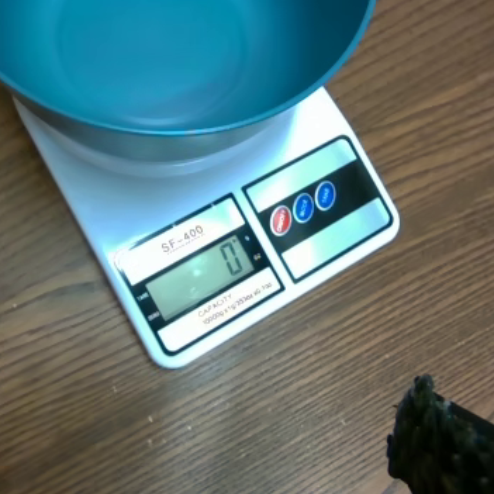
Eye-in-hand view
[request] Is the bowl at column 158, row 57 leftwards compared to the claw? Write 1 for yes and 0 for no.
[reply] 1
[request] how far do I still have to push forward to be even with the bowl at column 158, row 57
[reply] 6.8 in more.
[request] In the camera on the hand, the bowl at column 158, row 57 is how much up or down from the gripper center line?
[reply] Roughly 2.3 in up.
